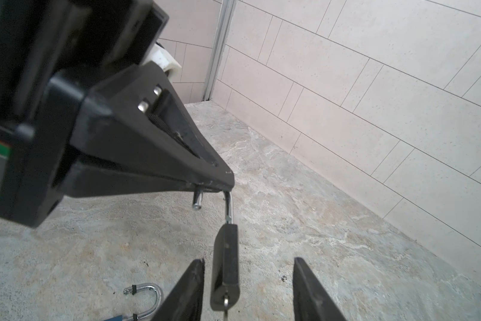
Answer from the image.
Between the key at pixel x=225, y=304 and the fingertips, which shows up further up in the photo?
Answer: the fingertips
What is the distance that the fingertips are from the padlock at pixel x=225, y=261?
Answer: 0.008 m
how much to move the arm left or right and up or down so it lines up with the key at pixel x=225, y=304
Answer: 0.007 m to the left, 0.010 m down
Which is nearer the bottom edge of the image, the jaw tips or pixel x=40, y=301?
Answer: pixel x=40, y=301
